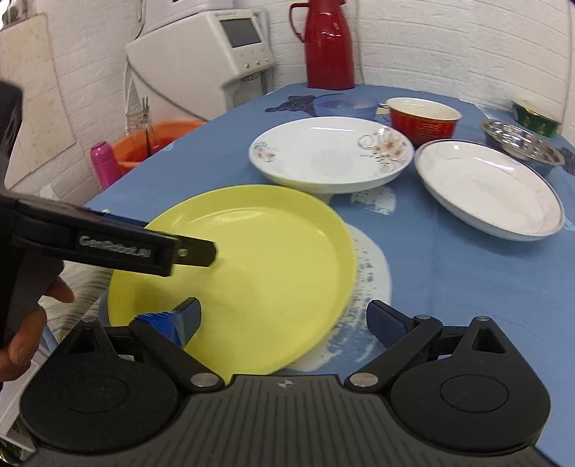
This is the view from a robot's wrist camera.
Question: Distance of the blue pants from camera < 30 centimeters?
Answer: I can't tell, because I don't see any blue pants.

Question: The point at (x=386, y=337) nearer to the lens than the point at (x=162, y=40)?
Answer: yes

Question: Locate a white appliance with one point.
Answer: (x=228, y=37)

